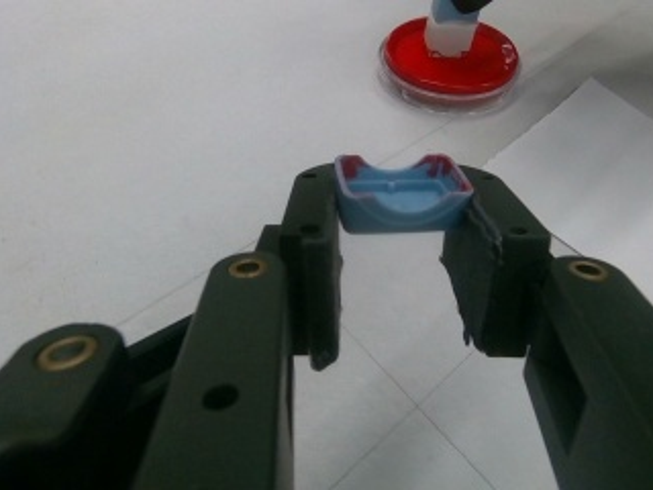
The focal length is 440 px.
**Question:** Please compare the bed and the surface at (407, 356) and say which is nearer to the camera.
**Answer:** No bed in view, so I can't say.

**Question:** How far from the surface at (119, 225) is the red dish at pixel (451, 64) in centimeters?
**Answer:** Measured in 3D, the distance from the red dish at pixel (451, 64) to the surface at (119, 225) is 18.9 centimetres.

**Question:** Where along the depth axis is the surface at (447, 362), counting from the camera in centimeters?
**Answer:** The surface at (447, 362) is at a depth of 15.4 centimetres.

